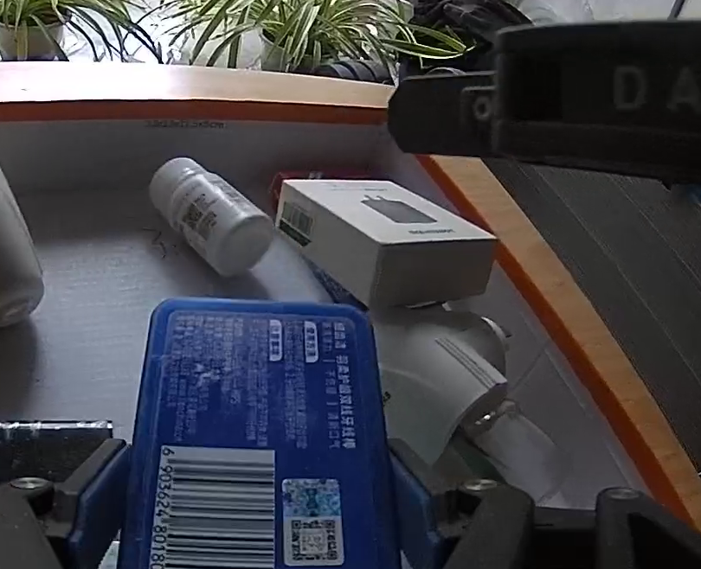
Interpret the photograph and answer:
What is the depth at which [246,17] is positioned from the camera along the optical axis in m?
1.050

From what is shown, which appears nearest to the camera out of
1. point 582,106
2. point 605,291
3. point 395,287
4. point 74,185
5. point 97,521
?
point 582,106

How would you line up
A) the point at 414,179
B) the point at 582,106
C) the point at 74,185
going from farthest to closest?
1. the point at 414,179
2. the point at 74,185
3. the point at 582,106

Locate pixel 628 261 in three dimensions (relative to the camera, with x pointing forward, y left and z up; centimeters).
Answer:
(75.8, -35.0, 3.0)

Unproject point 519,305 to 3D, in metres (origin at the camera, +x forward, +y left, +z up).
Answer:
(0.275, -0.074, -0.009)

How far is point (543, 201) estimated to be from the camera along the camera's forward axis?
883 millimetres

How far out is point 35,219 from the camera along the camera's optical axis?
269 millimetres

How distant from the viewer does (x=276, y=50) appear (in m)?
1.103

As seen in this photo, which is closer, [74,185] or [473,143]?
[473,143]

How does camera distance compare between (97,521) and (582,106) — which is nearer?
(582,106)

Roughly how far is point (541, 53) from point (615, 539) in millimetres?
67

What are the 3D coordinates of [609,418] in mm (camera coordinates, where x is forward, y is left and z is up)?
(235, -102, -51)

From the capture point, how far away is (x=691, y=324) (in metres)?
0.677

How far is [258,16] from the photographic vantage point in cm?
104.9

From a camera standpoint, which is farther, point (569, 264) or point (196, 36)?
point (196, 36)

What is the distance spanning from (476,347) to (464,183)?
8.26 inches

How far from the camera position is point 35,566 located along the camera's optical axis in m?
0.071

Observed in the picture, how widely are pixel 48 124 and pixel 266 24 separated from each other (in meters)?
0.894

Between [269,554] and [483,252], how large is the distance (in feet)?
0.514

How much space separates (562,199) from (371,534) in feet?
2.647

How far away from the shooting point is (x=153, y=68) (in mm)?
414

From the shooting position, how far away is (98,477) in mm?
110

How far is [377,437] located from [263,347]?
0.034 meters
